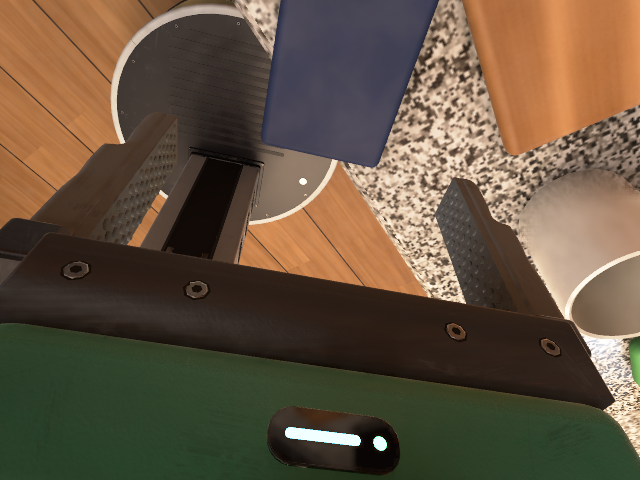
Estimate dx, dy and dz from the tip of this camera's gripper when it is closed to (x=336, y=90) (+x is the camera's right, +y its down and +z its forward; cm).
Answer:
(1.2, -6.9, 9.6)

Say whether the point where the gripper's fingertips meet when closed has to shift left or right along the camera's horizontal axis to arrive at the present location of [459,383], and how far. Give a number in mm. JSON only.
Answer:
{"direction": "right", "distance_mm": 26}

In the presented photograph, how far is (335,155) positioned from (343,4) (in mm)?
96

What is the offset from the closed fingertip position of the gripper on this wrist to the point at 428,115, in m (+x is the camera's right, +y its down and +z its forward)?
(0.078, -0.059, 0.118)

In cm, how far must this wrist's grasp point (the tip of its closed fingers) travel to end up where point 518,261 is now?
8.2

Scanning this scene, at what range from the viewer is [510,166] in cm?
30.5

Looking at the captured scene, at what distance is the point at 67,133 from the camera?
4.244 feet

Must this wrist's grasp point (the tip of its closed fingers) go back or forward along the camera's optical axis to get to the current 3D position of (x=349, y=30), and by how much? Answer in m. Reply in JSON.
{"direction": "forward", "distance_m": 0.074}

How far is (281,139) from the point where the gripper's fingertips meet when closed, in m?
0.129

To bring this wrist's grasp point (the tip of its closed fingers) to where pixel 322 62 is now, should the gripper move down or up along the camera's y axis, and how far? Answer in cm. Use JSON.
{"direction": "up", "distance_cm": 8.2}

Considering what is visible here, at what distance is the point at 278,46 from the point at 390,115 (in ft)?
0.279

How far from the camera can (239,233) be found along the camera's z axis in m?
0.823

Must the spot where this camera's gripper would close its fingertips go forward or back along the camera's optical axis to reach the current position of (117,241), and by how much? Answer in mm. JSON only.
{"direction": "back", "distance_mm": 52}

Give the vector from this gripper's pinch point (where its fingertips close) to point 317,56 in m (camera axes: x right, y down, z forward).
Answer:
(0.000, -0.085, 0.083)

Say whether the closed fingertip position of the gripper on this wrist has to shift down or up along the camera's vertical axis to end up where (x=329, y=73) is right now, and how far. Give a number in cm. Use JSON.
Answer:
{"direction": "up", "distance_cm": 7.7}

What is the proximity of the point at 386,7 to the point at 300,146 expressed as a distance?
102 millimetres

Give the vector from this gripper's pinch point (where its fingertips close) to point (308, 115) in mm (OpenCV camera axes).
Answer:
(-6, -56, 107)

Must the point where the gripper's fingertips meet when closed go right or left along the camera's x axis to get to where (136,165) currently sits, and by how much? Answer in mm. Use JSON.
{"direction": "left", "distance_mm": 54}

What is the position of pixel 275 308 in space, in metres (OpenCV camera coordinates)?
(-0.008, 0.013, 0.072)

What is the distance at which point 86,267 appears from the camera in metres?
0.070
